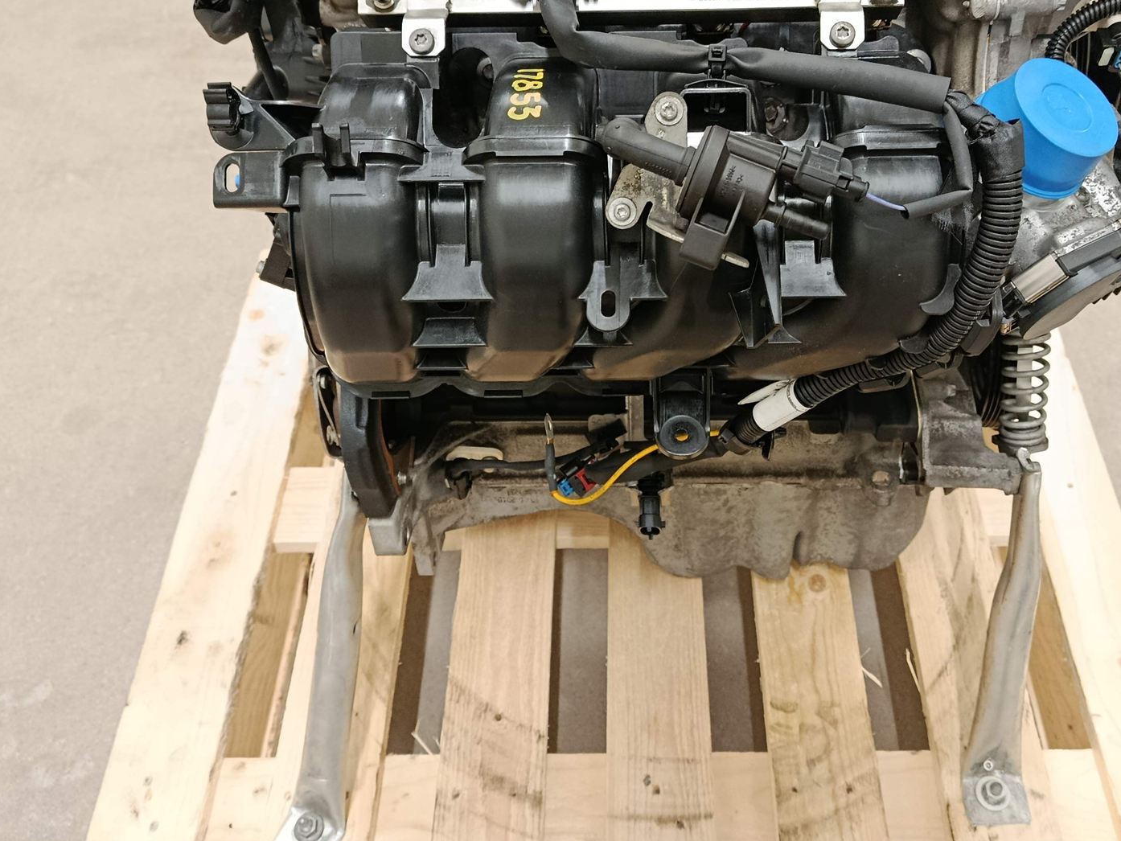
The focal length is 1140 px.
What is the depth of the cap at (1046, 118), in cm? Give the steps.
Edge pixels: (998, 82), (1076, 190)
Physical span ~ 7.0 cm
Apparent span = sqrt((1076 - 998)**2 + (190 - 82)**2) = 133 px
Depth = focal length * physical span / apparent span = 1140 * 7.0 / 133 = 60.0 cm
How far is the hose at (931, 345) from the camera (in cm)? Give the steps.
Edge pixels: (1014, 123), (735, 451)
Physical span ~ 22.0 cm
Apparent span = sqrt((1014 - 735)**2 + (451 - 123)**2) = 431 px
Depth = focal length * physical span / apparent span = 1140 * 22.0 / 431 = 58.2 cm
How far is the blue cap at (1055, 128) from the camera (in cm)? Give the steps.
Edge pixels: (999, 82), (1077, 190)
Physical span ~ 7.0 cm
Apparent span = sqrt((1077 - 999)**2 + (190 - 82)**2) = 133 px
Depth = focal length * physical span / apparent span = 1140 * 7.0 / 133 = 60.0 cm
